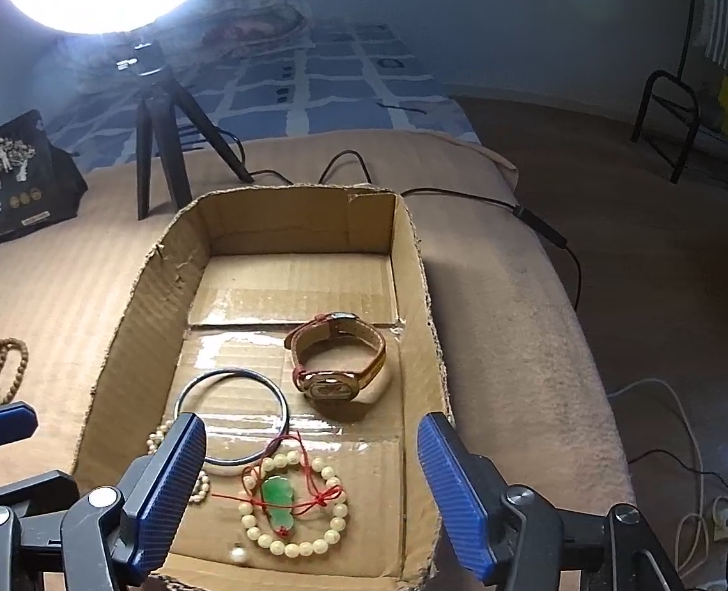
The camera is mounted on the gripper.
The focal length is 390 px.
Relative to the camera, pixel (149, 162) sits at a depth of 33.4 centimeters.
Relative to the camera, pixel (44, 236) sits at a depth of 36.7 centimeters.
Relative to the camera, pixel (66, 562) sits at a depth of 4.3 centimeters.
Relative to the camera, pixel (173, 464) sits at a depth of 8.2 centimeters.
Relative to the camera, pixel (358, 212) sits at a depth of 29.7 centimeters.
